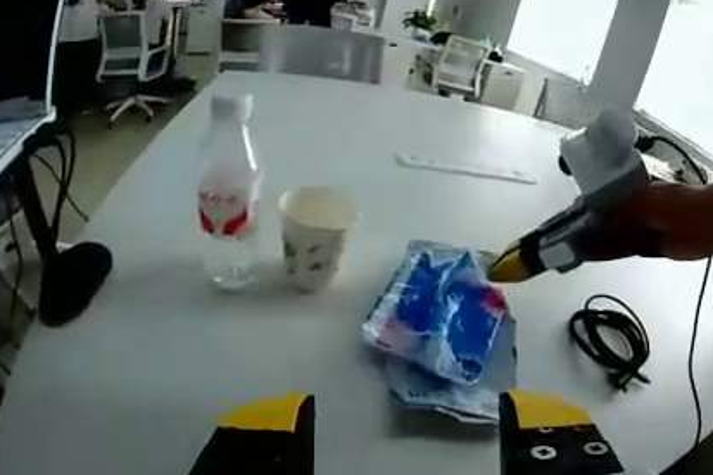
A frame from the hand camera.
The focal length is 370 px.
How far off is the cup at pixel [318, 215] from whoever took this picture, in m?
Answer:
Maybe 0.336 m.
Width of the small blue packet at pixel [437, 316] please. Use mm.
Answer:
About 109 mm across.
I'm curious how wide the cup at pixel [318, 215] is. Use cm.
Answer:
My estimate is 5.5 cm.
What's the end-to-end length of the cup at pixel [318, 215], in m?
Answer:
Probably 0.095 m.
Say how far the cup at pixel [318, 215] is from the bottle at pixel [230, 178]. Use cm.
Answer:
About 10.2 cm, straight-line.
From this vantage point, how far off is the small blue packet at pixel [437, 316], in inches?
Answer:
Depth: 12.1 in.
